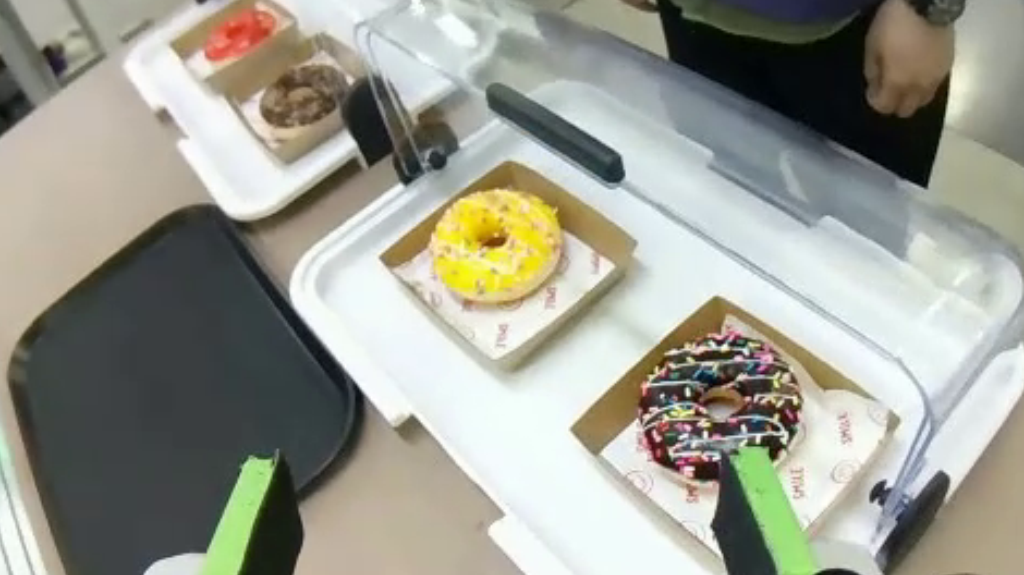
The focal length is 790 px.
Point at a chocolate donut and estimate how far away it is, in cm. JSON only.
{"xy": [726, 369], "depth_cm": 43.7}
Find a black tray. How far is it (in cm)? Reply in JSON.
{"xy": [175, 366], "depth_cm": 57.1}
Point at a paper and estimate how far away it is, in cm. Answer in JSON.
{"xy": [495, 329], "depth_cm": 52.9}
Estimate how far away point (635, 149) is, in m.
0.379
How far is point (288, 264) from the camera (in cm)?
62.4
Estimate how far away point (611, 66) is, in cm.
44.8
